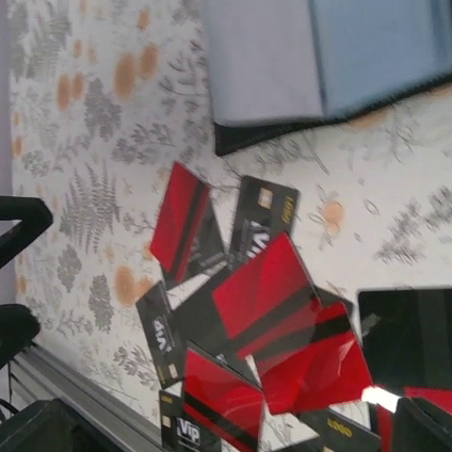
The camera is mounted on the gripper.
Operator: Identify the one nearer the gripper fingertips: the card holder near (235, 138) or the black VIP card near (191, 441).
Robot: the card holder
